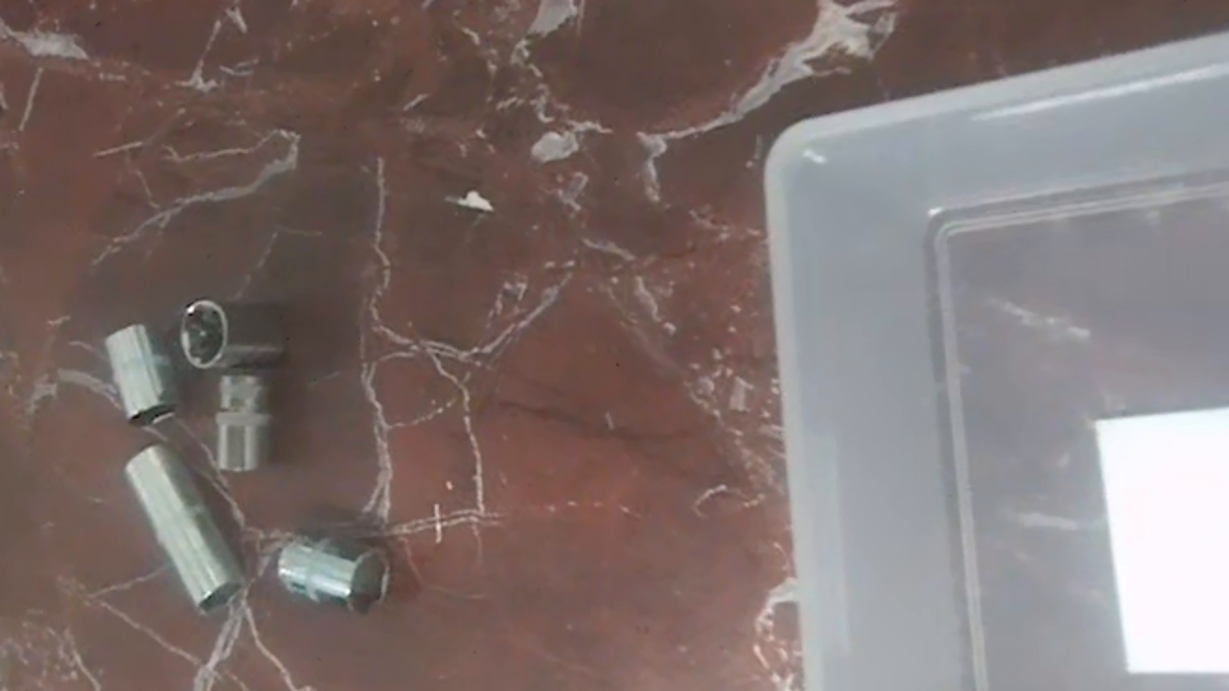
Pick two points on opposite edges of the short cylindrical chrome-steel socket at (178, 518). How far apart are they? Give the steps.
Real size ≈ 4.9 cm
Edge pixels: (142, 452), (225, 602)
Size in the image = sqrt((225 - 142)^2 + (602 - 452)^2) = 171 px
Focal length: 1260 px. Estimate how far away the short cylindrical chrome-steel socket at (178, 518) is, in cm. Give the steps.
Depth = focal length * real size / size in the image = 1260 * 4.9 / 171 = 36.1 cm
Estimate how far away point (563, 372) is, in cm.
31.5
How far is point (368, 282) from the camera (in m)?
0.349
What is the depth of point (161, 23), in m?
0.395
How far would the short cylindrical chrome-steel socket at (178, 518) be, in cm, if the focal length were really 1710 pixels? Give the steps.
Depth = focal length * real size / size in the image = 1710 * 4.9 / 171 = 49.0 cm
